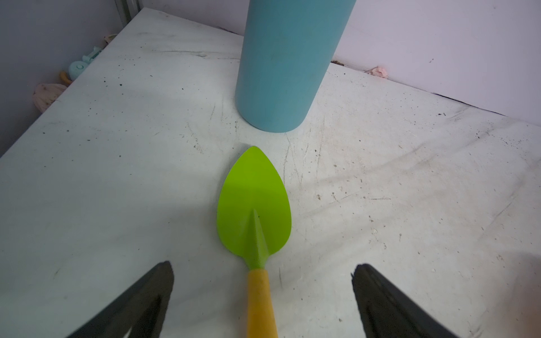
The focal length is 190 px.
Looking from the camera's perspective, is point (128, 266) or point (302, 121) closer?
point (128, 266)

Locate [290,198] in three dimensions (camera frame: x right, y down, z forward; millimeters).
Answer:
(26, 31, 201)

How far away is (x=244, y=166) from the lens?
7.49 inches

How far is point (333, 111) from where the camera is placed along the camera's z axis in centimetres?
29.1

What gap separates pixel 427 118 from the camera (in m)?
0.346

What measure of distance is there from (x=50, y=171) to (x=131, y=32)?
0.222m

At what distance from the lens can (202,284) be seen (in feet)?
0.480

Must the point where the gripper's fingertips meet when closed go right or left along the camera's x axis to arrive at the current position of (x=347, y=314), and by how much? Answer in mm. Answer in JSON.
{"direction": "right", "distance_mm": 69}

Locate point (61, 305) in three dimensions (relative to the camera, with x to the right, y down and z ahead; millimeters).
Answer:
(-134, 85, 123)

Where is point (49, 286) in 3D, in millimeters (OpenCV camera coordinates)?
(-145, 75, 126)

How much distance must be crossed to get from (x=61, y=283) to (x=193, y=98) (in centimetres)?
19.6

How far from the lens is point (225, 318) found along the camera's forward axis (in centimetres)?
13.9

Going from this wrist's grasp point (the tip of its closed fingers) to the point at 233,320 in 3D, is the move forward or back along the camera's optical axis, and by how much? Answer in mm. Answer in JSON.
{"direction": "forward", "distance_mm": 45}

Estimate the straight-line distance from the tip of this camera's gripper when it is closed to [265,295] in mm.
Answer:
54

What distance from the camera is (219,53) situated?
299mm

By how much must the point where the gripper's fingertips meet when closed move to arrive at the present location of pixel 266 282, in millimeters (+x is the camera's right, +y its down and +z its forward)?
(0, 31, 48)

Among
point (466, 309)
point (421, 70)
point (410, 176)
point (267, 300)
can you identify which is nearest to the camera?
point (267, 300)

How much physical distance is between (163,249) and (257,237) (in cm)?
7.6

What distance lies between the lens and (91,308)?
0.413 feet

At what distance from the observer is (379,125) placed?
0.299 metres

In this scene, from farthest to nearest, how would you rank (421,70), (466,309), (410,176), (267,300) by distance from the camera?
1. (421,70)
2. (410,176)
3. (466,309)
4. (267,300)

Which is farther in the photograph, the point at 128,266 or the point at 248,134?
the point at 248,134

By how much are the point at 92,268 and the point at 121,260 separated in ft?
0.058

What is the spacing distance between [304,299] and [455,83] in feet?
1.627

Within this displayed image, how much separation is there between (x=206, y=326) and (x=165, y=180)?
117 millimetres

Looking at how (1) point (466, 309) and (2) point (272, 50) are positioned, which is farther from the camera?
(1) point (466, 309)

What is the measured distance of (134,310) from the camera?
7.0 cm
